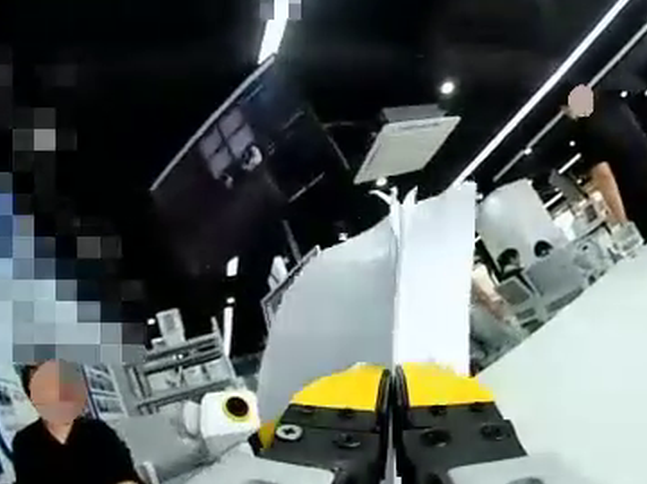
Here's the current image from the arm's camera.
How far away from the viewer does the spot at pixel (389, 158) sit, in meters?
I'd estimate 3.595 m.
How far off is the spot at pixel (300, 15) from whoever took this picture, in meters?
It's 2.218 m away.
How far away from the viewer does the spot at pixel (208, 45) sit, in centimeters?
That's 220.3 cm.
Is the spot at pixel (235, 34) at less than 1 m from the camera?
No
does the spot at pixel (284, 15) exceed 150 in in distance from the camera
No
